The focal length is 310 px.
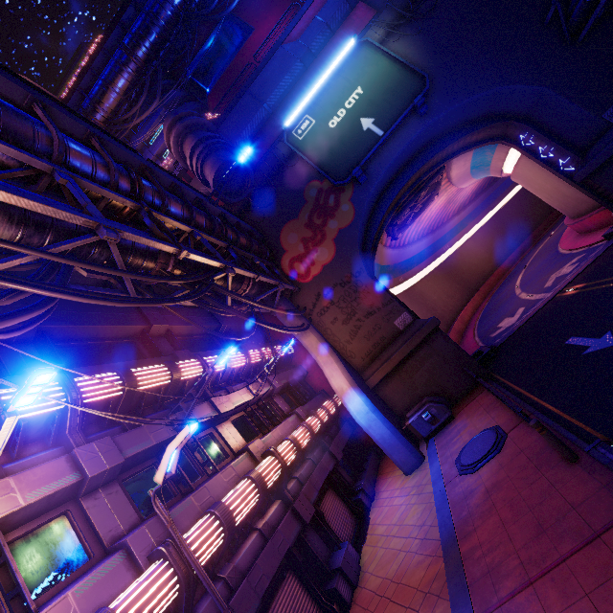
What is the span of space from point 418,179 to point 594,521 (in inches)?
848

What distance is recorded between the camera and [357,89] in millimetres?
18547

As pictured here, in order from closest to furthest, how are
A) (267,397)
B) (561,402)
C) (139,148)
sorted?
(561,402), (267,397), (139,148)

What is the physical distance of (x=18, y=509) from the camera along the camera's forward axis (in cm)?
555

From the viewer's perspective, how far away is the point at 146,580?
5.62 m

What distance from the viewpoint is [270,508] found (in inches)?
405

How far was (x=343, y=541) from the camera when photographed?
11.8 m

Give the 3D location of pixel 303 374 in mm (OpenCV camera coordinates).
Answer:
(-227, 4629, 20719)

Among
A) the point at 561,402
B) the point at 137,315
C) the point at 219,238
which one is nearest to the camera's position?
the point at 561,402

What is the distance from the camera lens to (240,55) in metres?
34.7

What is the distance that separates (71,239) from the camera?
21.3 feet

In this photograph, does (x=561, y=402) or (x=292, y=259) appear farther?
(x=292, y=259)

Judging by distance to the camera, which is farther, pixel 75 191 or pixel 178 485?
pixel 178 485

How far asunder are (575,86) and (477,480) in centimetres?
1962

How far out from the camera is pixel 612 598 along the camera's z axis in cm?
429

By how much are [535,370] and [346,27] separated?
994 inches

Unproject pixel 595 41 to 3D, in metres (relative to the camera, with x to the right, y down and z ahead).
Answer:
(14.57, -13.37, 15.47)

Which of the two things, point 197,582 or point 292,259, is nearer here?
point 197,582

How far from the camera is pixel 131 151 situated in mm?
11117

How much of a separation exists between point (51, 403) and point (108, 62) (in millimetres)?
41322

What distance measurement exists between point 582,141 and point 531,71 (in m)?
4.76

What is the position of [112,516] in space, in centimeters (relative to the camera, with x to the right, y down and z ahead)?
(-435, 471, 687)

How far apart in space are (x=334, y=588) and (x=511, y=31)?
2667 centimetres
